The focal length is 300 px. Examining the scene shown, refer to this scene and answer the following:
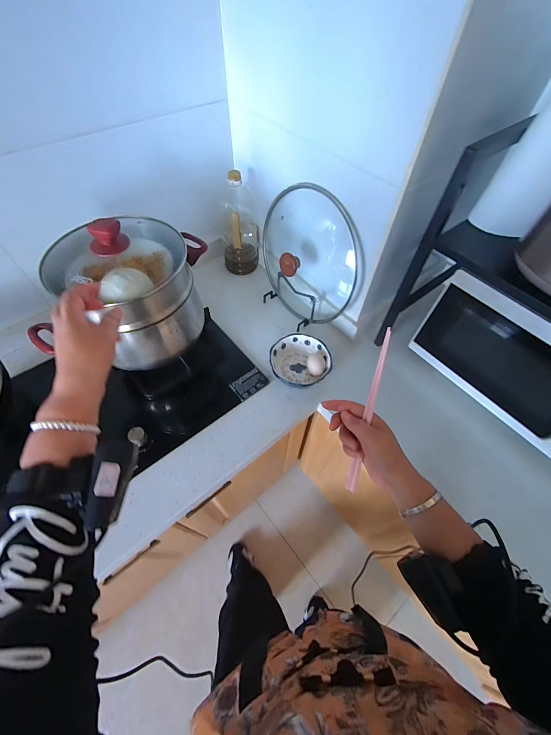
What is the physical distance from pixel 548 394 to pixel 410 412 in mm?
283

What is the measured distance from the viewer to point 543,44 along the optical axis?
604 mm

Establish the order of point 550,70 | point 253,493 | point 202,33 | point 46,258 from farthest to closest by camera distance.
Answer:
point 253,493
point 202,33
point 550,70
point 46,258

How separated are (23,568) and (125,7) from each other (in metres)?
0.991

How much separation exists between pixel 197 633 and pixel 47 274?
4.109ft

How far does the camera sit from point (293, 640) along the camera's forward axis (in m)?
0.411

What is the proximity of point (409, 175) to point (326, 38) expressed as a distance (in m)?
0.286

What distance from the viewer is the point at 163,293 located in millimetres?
598

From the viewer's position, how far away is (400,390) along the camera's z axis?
2.653 feet

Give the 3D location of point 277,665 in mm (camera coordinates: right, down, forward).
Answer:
(3, 373, 382)

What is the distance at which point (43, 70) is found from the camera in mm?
623

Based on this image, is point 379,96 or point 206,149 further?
point 206,149

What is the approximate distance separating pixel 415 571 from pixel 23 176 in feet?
3.296

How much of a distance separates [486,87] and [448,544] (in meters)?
0.960

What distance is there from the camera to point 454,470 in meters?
0.731

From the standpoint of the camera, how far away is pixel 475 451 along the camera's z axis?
2.290ft

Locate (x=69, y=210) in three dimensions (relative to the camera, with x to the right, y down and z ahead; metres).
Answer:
(-0.508, -0.386, 0.752)

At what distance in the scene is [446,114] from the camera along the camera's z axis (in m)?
0.769

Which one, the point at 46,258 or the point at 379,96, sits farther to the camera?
the point at 46,258

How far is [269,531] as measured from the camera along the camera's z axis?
1292 millimetres

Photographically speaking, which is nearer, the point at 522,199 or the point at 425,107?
the point at 425,107

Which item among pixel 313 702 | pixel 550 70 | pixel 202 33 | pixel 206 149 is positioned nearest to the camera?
pixel 313 702

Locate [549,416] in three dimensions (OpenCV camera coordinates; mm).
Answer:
(534, 95, 594)
